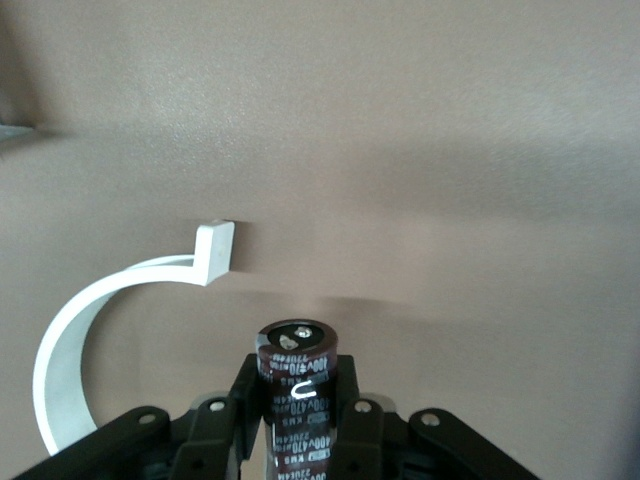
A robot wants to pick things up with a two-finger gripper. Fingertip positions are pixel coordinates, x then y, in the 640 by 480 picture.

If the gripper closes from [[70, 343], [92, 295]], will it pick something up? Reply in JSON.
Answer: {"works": false, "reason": "too_narrow"}

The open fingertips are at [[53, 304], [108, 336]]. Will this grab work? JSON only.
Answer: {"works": true}

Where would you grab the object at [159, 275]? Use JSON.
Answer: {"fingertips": [[74, 274], [123, 316]]}

